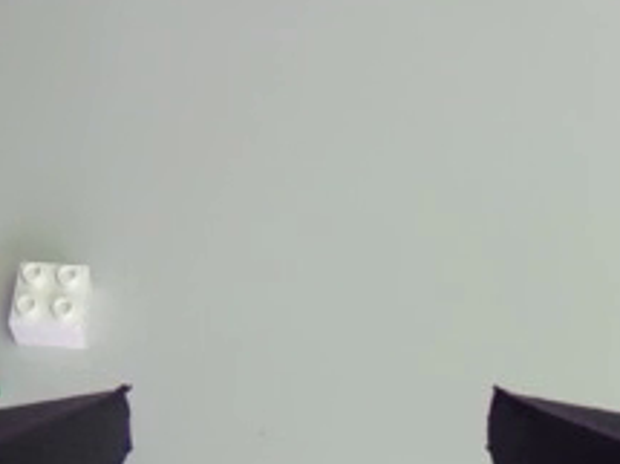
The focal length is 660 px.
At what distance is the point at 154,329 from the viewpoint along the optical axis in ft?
0.919

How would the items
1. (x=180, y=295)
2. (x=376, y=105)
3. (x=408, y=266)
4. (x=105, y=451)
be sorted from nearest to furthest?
1. (x=105, y=451)
2. (x=180, y=295)
3. (x=408, y=266)
4. (x=376, y=105)

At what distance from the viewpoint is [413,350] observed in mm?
299

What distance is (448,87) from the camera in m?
0.422

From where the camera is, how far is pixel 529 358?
1.006 ft

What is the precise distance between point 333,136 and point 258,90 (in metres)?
0.054

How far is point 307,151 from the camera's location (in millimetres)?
361

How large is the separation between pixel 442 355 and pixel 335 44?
22.7 centimetres

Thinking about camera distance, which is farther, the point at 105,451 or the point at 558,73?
the point at 558,73

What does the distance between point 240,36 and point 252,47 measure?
1.3 cm

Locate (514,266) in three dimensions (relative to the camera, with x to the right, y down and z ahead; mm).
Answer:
(110, 18, 340)

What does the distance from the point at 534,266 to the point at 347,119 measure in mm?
138

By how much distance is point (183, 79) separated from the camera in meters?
0.380

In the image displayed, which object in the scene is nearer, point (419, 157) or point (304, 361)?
point (304, 361)

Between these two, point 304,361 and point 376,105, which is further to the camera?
point 376,105

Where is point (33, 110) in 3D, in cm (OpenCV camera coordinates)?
(-15.7, -6.9, 34.5)

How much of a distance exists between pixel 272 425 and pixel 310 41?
10.31 inches

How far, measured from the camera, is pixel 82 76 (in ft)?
1.205

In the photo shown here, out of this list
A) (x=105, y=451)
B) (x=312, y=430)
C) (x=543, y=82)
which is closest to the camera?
(x=105, y=451)

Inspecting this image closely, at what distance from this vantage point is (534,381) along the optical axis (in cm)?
29.9

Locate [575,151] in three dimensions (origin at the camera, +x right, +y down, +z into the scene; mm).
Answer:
(176, -54, 410)

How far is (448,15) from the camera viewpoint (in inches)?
18.84

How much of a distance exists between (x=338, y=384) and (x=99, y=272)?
0.120m
